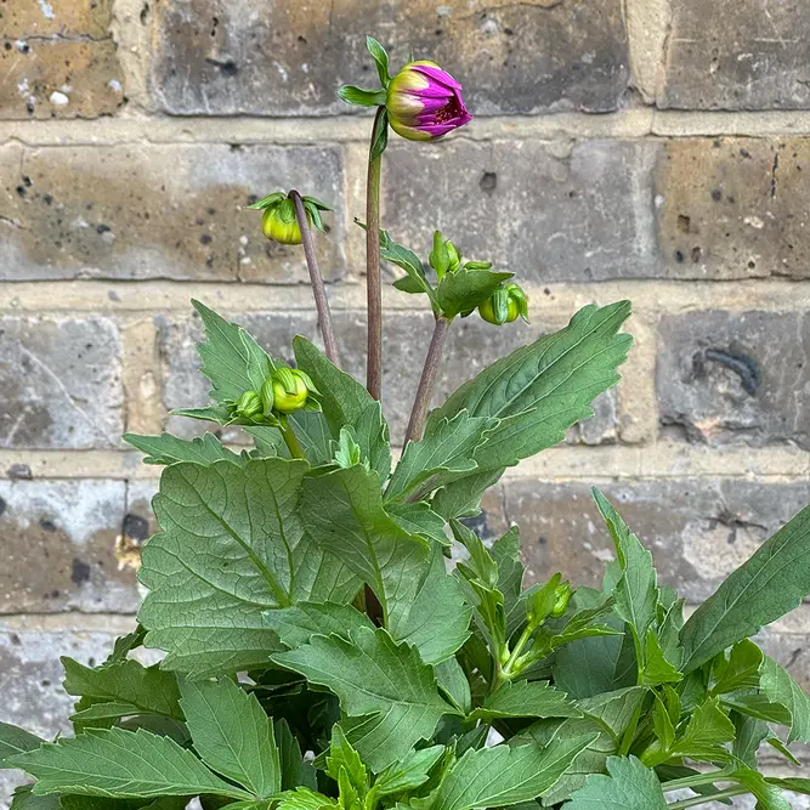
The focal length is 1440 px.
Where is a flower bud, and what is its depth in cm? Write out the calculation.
Location: (425, 102)
Edge pixels: (394, 78), (458, 126)
Apparent size = √((458 − 394)² + (126 − 78)²) = 80 px
Actual size ≈ 3.1 cm
Distance = focal length × actual size ÷ apparent size = 1440 × 3.1 ÷ 80 = 55.8 cm
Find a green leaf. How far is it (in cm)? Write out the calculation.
Location: (120, 768)
Edge pixels: (11, 760), (249, 794)
Apparent size = √((249 − 11)² + (794 − 760)²) = 240 px
Actual size ≈ 8.7 cm
Distance = focal length × actual size ÷ apparent size = 1440 × 8.7 ÷ 240 = 52.2 cm
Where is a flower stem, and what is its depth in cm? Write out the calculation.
Location: (373, 265)
Edge pixels: (375, 398), (378, 107)
Apparent size = √((378 − 375)² + (398 − 107)²) = 291 px
Actual size ≈ 11.3 cm
Distance = focal length × actual size ÷ apparent size = 1440 × 11.3 ÷ 291 = 55.9 cm
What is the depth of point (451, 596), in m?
0.547
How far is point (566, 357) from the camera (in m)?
0.583
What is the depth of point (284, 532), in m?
0.529
